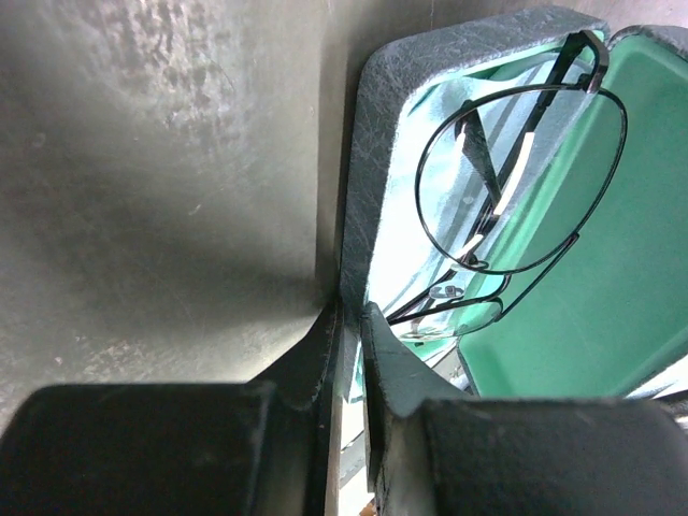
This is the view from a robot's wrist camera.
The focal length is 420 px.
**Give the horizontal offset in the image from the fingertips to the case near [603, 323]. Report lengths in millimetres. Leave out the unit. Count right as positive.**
105

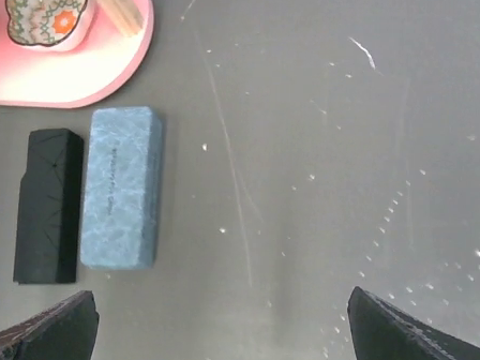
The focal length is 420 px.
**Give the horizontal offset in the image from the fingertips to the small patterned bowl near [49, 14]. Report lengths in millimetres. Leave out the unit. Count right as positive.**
-181

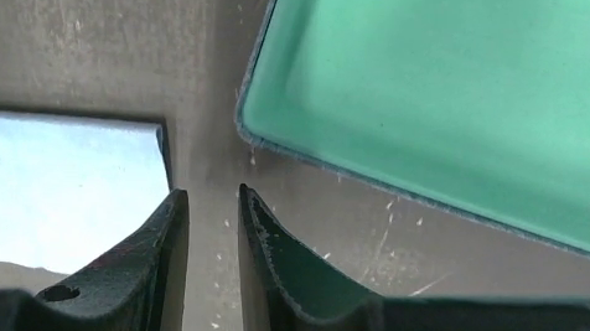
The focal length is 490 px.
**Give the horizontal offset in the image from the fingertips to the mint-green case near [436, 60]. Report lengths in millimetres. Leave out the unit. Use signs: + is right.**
59

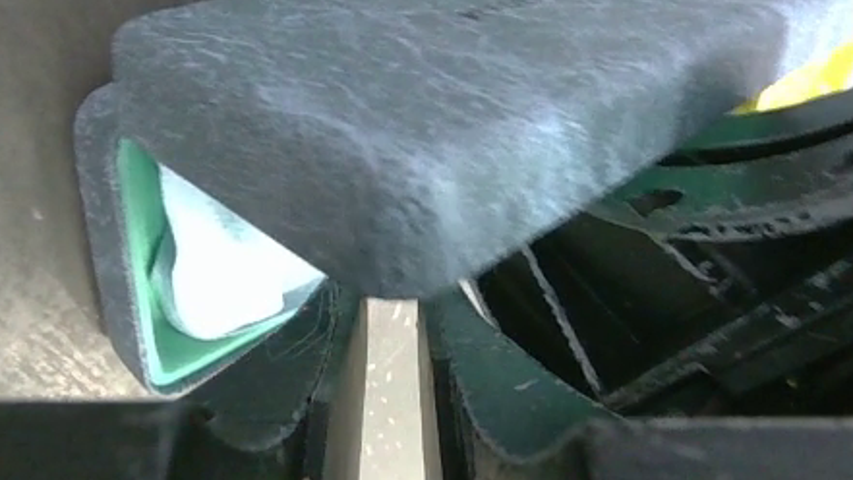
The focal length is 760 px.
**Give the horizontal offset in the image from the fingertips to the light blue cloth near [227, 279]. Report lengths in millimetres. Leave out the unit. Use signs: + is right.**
-34

